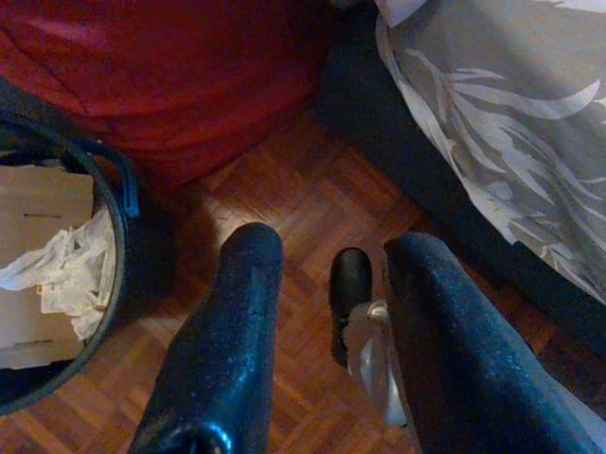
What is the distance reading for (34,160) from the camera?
499 millimetres

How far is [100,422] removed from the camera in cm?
65.7

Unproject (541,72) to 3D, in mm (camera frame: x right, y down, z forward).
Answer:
(184, -120, 295)

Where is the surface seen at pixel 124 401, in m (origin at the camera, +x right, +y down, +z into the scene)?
(-0.309, 0.301, 0.660)

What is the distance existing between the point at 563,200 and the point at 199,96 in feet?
1.345

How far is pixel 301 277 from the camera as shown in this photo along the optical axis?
0.672 meters

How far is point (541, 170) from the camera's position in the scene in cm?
36.7

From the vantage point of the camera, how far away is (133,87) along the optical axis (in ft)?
1.256

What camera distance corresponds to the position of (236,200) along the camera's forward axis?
0.675 metres

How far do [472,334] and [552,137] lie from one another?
33.7cm

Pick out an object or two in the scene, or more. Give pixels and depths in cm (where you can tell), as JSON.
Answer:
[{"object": "dark bin", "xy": [111, 184]}, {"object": "wooden floor", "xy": [312, 200], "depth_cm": 67.7}]

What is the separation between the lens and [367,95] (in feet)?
1.593

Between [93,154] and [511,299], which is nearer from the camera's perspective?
[93,154]

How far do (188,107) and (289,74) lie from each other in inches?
6.07

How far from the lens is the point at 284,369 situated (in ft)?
2.182

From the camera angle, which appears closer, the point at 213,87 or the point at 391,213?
the point at 213,87

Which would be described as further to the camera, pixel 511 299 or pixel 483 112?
pixel 511 299

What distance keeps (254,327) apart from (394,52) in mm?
410
